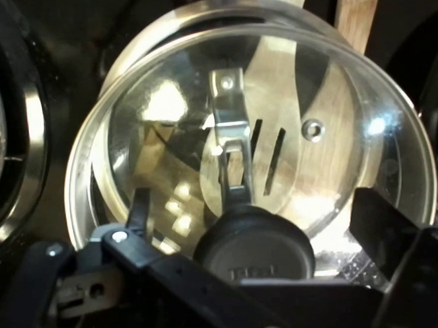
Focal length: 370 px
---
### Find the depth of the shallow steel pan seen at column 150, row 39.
about 20.7 centimeters

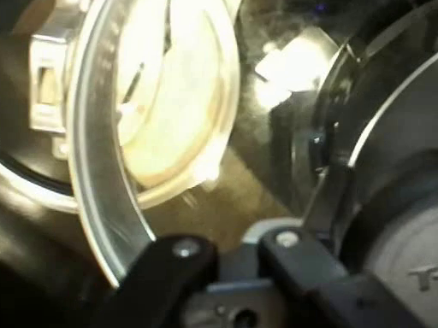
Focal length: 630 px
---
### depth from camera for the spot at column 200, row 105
about 36.0 centimeters

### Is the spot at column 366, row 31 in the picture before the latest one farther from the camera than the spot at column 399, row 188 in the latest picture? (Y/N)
Y

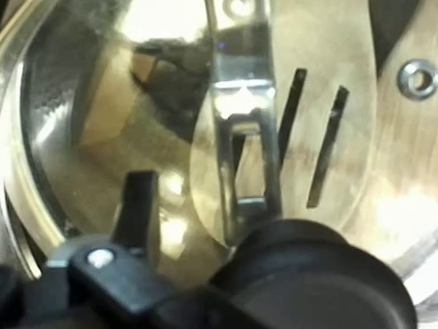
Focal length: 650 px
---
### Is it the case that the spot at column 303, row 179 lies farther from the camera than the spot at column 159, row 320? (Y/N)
Y

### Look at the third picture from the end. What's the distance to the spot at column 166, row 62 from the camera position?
about 20.7 centimeters

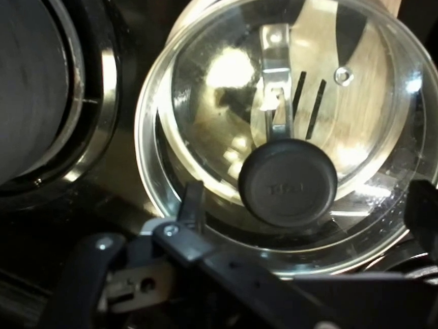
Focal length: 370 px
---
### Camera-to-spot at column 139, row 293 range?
about 11.7 centimeters

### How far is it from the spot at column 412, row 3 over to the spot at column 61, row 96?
about 24.7 centimeters

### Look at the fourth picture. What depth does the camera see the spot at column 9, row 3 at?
about 21.2 centimeters

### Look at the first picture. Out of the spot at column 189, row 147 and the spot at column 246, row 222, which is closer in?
the spot at column 246, row 222

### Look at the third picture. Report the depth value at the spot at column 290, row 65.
about 21.3 centimeters

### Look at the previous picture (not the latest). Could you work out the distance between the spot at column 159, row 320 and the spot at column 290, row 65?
about 13.6 centimeters

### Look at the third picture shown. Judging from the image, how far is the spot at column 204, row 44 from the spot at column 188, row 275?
about 8.1 centimeters

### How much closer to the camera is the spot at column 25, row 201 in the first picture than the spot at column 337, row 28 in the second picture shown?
10.6 centimeters

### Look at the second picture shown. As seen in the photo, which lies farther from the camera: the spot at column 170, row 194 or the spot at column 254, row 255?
the spot at column 170, row 194

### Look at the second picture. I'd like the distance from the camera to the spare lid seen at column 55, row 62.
about 32.6 centimeters

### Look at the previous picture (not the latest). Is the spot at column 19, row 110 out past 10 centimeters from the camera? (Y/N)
Y

